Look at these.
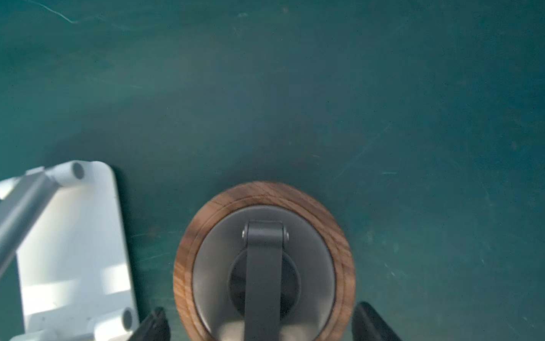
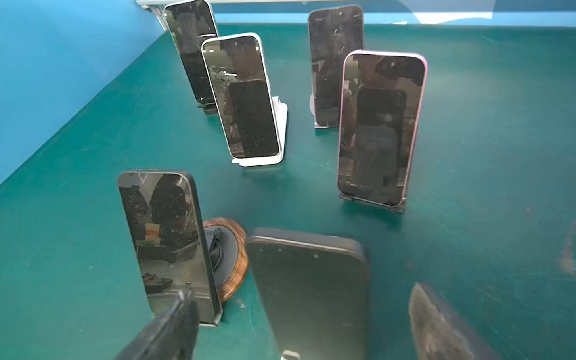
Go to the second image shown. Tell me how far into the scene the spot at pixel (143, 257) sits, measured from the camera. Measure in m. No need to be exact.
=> 0.26 m
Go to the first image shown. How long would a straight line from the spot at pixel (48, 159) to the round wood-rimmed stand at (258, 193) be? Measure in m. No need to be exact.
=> 0.14 m
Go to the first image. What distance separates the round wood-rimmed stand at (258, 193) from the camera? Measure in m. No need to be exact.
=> 0.14 m
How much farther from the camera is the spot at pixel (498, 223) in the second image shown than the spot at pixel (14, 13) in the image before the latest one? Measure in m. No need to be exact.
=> 0.10 m
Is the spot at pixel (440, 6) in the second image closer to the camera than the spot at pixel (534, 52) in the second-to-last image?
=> no
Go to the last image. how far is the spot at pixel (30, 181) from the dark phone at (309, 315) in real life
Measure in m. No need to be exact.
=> 0.54 m
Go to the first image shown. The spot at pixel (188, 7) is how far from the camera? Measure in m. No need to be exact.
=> 0.17 m
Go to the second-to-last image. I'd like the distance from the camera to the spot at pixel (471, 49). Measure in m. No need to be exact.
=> 0.17 m
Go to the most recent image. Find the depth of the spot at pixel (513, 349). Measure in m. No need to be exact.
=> 0.22 m
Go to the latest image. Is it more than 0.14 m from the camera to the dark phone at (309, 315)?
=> yes
